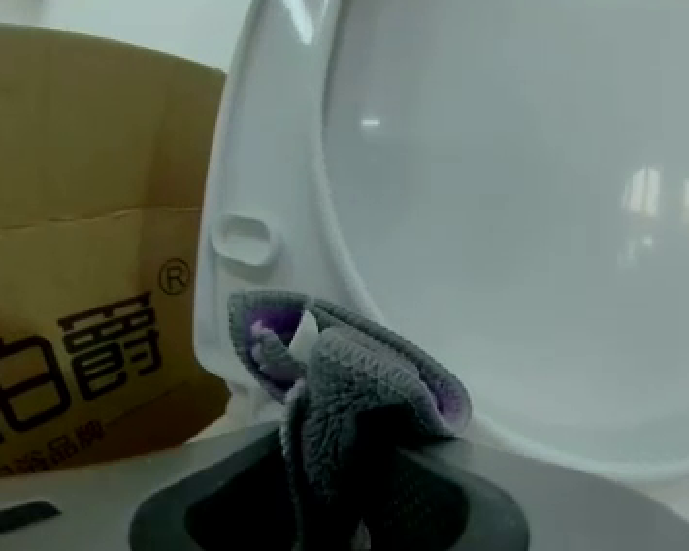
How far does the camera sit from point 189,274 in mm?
247

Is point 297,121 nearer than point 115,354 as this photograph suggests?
Yes

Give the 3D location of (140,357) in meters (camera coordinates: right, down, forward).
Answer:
(-0.175, 0.071, 0.216)

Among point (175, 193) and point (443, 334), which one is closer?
point (443, 334)

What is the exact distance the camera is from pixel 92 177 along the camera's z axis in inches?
6.33

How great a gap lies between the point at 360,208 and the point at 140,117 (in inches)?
7.61

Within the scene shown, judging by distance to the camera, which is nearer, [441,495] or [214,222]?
[441,495]

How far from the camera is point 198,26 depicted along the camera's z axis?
38.7 cm

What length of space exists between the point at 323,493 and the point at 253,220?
11.8 centimetres

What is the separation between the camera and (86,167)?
0.510 ft

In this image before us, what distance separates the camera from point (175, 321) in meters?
0.243

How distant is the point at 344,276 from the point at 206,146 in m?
0.201

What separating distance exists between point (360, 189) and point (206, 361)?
4.96 inches

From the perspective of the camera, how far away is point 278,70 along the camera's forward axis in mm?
118

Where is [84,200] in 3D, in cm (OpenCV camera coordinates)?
(-18.0, -5.3, 16.0)

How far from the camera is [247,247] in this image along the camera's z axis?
0.139 metres

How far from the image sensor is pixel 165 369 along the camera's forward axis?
0.787 feet
